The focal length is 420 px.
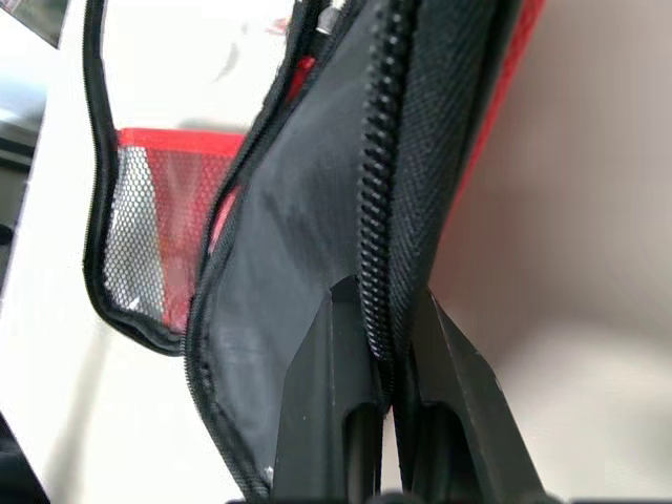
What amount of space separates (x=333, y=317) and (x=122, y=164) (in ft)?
0.682

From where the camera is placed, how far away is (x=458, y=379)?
0.062 metres

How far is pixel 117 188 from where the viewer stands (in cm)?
23.3

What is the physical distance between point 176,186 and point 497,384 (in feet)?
0.628

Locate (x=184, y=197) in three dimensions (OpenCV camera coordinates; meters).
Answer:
(-0.075, -0.028, 0.212)

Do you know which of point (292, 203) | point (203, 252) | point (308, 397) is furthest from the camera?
point (203, 252)

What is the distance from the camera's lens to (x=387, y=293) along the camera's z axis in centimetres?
6.5

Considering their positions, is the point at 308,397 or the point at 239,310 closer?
the point at 308,397

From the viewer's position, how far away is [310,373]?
64 mm

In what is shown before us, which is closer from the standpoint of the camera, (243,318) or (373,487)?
(373,487)

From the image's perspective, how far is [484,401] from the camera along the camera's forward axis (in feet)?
0.201

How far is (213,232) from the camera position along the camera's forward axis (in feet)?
0.616

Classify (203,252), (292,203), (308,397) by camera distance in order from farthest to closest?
(203,252) → (292,203) → (308,397)

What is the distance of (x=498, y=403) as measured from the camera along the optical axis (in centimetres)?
6.2

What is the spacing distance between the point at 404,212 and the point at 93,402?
350mm

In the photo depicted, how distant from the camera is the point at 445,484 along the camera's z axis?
0.062m

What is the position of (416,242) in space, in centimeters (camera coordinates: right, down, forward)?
(1.3, -0.2, 6.1)

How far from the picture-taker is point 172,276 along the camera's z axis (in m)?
0.217

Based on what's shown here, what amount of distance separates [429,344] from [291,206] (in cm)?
7.0

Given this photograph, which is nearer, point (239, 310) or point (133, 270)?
point (239, 310)

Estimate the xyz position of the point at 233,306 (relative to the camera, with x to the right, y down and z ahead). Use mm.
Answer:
(-37, 20, 157)

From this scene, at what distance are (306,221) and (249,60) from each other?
0.174m

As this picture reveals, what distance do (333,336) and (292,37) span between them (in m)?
0.144
